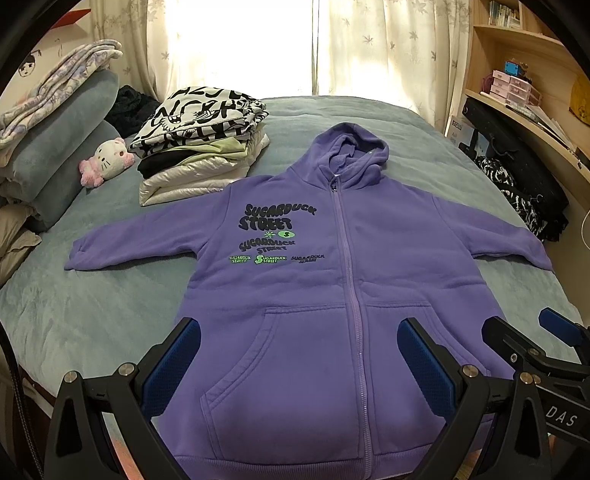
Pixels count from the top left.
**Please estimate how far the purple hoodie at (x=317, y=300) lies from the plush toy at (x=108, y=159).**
Approximately 82.0 cm.

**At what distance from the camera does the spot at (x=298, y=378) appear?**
Somewhere near 21.5 cm.

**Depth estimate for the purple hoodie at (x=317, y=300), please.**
Roughly 29.4 cm from the viewpoint.

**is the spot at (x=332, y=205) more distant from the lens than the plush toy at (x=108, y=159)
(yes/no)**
no

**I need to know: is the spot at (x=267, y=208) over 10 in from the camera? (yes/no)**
yes

